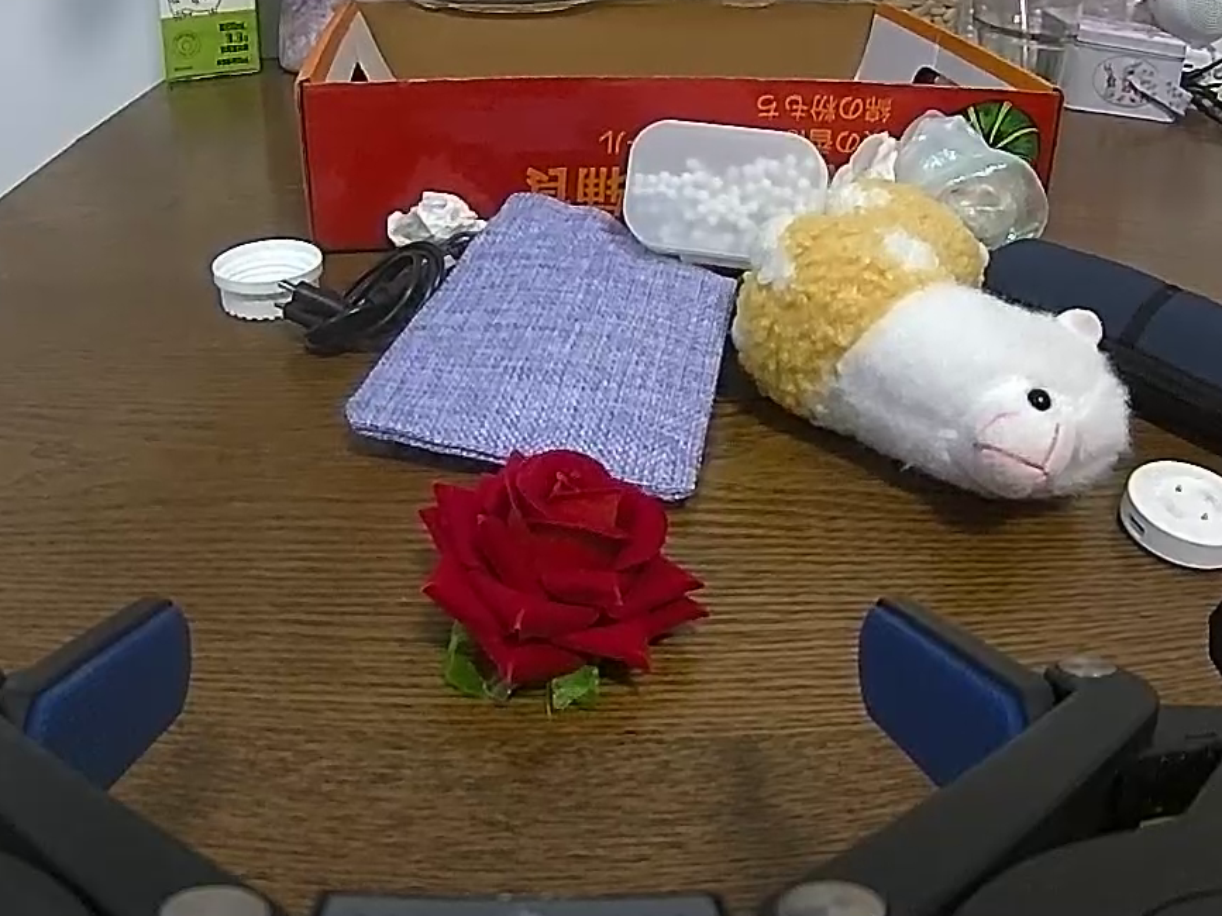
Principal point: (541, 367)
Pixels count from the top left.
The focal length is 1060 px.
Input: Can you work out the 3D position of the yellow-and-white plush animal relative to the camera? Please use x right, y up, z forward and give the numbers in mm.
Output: (92, 7, 273)
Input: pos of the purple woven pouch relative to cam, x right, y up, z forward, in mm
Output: (11, 3, 310)
